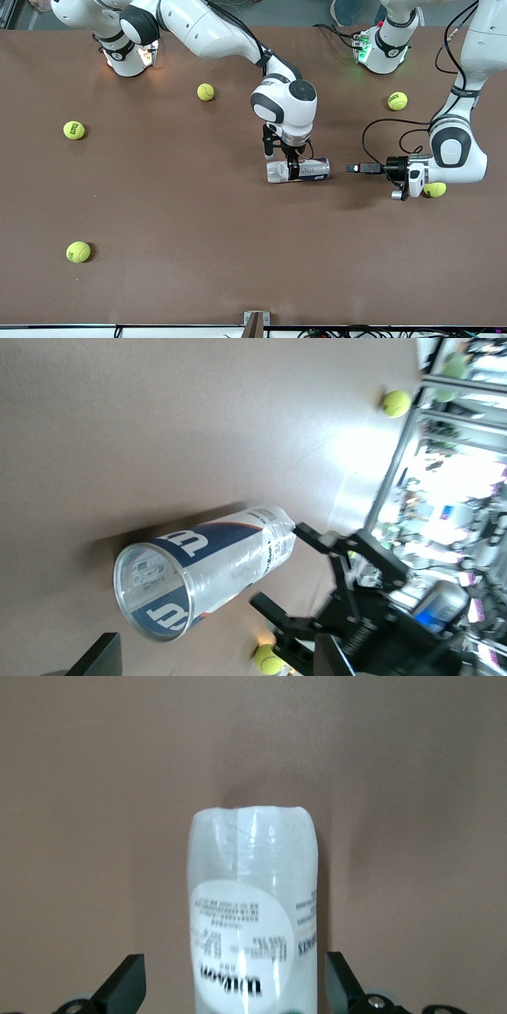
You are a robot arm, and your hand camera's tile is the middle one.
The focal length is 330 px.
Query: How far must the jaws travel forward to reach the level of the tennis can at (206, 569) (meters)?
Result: roughly 0.074 meters
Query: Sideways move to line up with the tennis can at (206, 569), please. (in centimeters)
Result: left 1.3 centimeters
